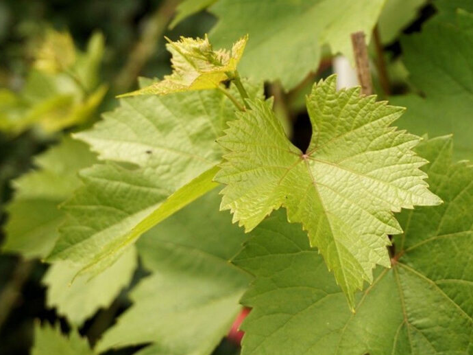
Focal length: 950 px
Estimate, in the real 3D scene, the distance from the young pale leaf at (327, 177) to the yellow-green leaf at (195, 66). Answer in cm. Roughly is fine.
6 cm.

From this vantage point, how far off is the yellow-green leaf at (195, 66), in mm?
338 mm.

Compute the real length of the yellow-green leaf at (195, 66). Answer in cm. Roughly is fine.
5 cm.

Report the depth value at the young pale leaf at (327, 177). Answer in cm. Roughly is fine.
34 cm.

